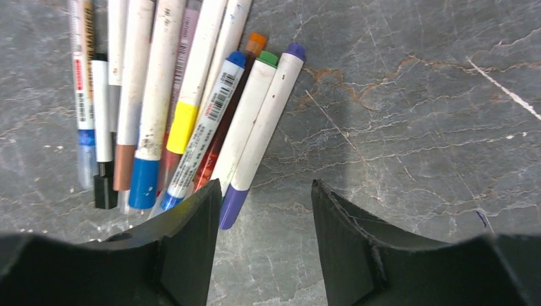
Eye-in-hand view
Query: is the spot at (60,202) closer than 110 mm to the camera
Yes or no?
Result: no
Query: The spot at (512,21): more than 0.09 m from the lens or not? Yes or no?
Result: yes
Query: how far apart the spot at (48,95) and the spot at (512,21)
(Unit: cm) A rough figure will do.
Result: 29 cm
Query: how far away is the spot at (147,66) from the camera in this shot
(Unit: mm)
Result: 162 mm
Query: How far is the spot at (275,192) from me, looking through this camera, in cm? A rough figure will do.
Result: 18 cm
